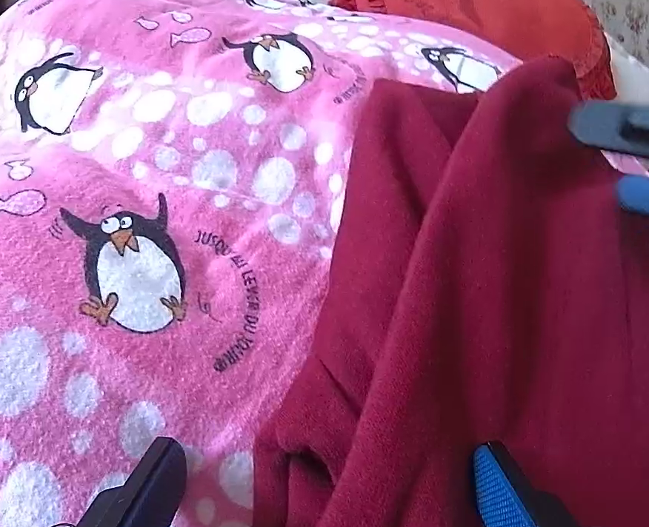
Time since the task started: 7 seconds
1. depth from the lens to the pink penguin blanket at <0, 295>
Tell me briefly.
It's 108 millimetres away.
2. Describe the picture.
A dark red cloth lies over pink penguin-print bedding, with black and blue gripper fingers at the edges and a red-orange fabric item behind.
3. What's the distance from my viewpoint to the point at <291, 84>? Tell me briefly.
Looks like 205 millimetres.
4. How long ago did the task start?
The task started 7 seconds ago.
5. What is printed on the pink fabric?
It has cartoon penguins, fish, pale spots and some lettering.
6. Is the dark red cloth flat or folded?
Loosely folded and creased
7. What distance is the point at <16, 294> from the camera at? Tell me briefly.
I'd say 111 millimetres.
